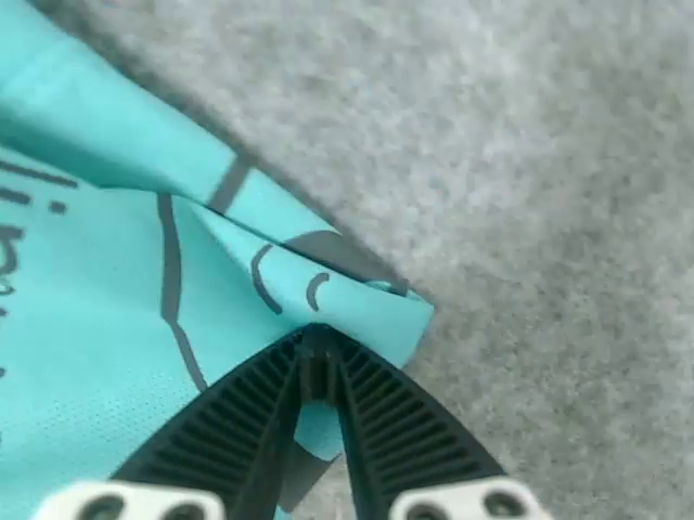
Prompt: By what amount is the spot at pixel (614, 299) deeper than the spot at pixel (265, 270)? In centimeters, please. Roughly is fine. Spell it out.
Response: Two centimetres

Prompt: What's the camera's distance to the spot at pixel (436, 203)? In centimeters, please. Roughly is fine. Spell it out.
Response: Twelve centimetres

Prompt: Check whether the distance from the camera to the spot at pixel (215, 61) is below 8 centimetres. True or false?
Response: False

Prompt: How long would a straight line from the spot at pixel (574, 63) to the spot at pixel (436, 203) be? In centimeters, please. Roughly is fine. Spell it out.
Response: Five centimetres

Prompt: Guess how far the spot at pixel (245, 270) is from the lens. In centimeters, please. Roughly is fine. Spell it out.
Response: Eleven centimetres

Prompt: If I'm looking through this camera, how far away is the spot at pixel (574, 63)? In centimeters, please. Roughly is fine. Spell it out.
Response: Twelve centimetres

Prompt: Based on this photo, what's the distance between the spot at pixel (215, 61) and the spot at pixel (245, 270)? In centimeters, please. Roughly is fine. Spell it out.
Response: Five centimetres

